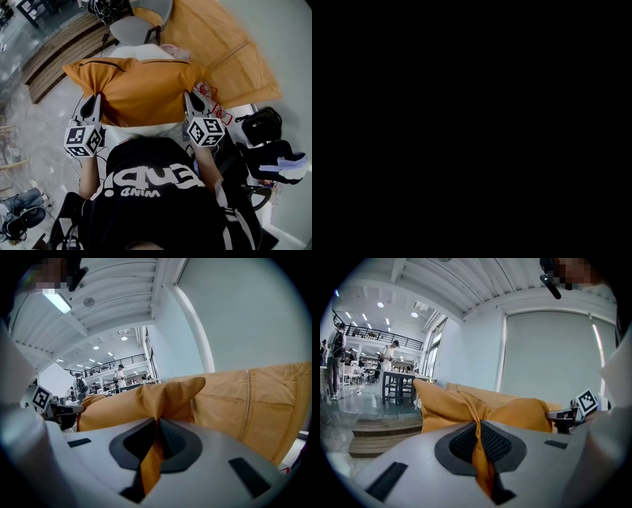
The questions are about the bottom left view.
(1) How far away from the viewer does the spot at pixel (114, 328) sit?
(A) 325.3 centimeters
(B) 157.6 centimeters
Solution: B
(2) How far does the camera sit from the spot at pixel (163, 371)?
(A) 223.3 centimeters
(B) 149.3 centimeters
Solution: A
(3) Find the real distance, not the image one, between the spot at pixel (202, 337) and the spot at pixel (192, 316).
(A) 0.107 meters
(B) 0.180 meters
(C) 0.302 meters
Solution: C
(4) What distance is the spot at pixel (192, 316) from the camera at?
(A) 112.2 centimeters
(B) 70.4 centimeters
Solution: B
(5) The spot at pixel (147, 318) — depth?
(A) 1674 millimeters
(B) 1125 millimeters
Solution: A
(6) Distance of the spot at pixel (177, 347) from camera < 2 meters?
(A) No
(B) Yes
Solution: B
